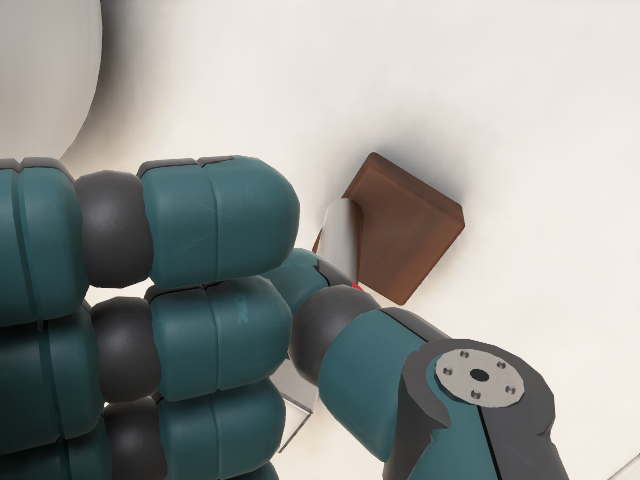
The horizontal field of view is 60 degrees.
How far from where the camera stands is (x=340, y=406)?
0.130 metres

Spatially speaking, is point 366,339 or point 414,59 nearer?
point 366,339

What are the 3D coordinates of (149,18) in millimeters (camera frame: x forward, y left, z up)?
(298, 91, 118)

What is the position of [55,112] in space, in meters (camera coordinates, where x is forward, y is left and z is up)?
(0.244, 0.115, 0.056)

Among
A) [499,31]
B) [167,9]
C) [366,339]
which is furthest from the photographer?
[167,9]

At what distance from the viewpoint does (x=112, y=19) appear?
301 millimetres

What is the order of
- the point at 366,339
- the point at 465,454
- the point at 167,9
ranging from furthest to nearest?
the point at 167,9 → the point at 366,339 → the point at 465,454

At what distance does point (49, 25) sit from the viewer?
0.730 feet

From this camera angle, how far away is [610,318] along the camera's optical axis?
32.2 centimetres

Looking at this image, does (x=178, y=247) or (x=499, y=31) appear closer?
(x=178, y=247)

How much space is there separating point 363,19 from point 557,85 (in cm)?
10.2

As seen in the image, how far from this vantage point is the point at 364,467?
1.312 ft

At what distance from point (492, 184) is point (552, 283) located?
2.74 inches

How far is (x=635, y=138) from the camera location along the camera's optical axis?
28.1cm

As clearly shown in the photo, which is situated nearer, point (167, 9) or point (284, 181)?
point (284, 181)

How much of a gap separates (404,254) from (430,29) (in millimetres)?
114

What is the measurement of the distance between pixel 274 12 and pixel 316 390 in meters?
0.217

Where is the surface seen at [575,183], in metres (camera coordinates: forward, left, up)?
(0.295, -0.134, 0.030)

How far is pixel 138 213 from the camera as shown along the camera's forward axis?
0.099 m

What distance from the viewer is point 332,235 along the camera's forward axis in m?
0.249

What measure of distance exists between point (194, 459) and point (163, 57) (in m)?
0.239

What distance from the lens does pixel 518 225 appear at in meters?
0.309

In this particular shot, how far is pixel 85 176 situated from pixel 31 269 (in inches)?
0.80
